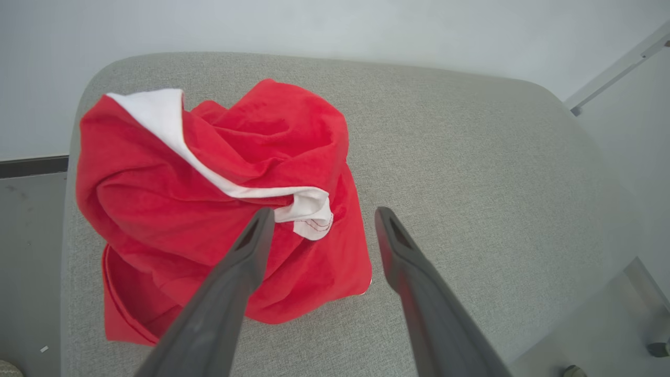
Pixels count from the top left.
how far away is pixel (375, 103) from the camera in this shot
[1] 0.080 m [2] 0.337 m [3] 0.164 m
[2]
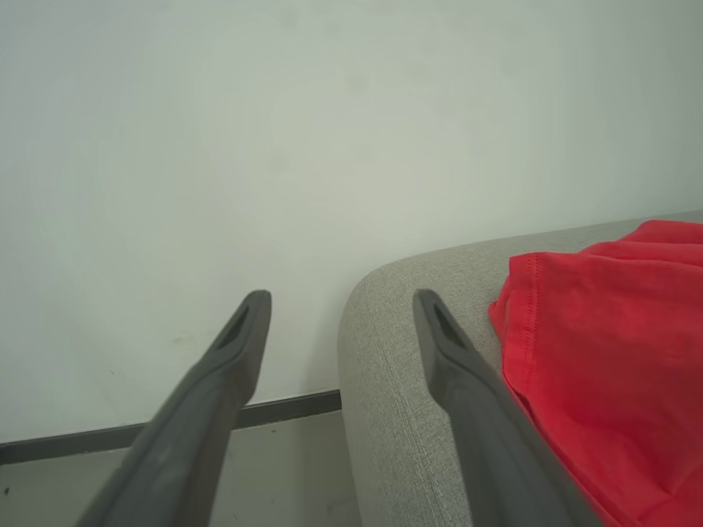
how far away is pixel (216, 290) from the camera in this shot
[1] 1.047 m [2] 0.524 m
[2]
